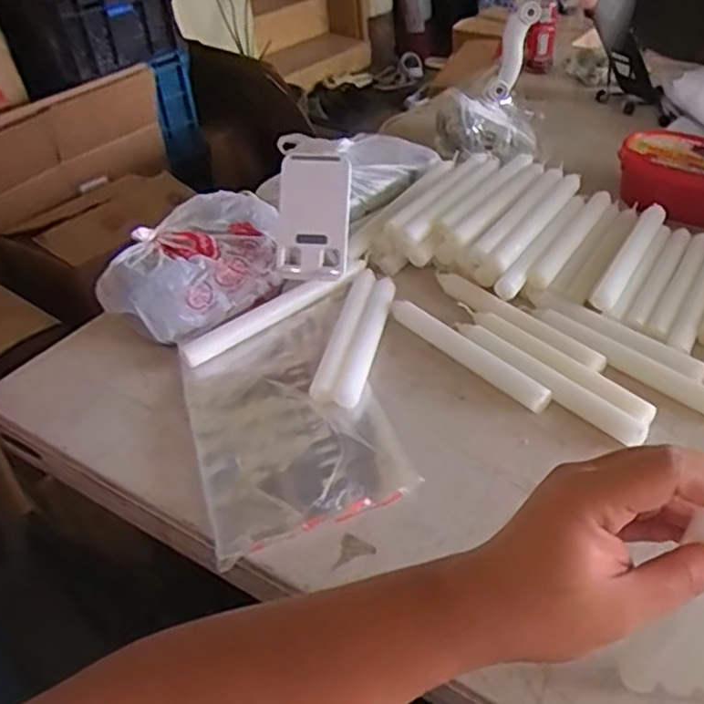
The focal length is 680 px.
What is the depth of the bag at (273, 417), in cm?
57.4
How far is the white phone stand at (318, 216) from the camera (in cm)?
64.7
